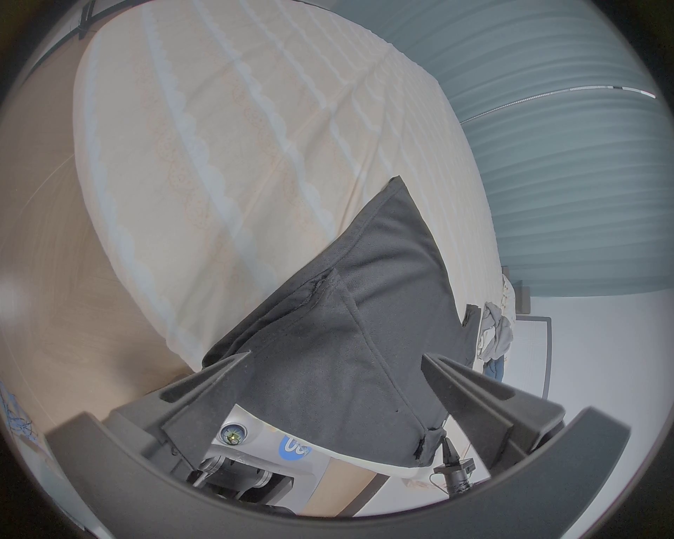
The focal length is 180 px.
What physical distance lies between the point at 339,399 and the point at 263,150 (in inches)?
9.49

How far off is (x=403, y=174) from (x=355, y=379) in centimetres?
29.4

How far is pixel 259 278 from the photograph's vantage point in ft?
0.429

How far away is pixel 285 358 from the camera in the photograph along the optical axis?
131 mm

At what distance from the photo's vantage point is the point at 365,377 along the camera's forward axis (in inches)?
7.03

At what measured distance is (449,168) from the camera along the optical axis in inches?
16.83

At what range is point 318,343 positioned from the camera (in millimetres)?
148

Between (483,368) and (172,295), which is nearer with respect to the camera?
(172,295)

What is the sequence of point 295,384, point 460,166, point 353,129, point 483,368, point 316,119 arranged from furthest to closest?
point 483,368 > point 460,166 > point 353,129 > point 316,119 > point 295,384

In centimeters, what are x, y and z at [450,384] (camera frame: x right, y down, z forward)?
(5.0, 5.0, 6.4)

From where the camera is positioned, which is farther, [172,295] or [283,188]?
[283,188]

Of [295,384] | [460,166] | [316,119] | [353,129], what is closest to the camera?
[295,384]

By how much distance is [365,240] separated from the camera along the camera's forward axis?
7.55 inches

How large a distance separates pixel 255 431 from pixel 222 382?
0.371 ft

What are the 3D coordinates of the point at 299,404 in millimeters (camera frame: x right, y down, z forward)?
(-31, 118, 137)

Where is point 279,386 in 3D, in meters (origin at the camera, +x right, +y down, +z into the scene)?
(-0.045, 0.094, 0.128)

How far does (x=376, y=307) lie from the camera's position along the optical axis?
0.650 ft

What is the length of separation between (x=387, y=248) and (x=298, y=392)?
0.176 meters

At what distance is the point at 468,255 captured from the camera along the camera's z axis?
46.3cm

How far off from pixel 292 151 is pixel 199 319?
0.159m

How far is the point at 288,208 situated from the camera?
5.74 inches

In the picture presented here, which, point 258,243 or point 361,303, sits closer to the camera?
point 258,243

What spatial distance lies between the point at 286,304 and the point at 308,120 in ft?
0.608
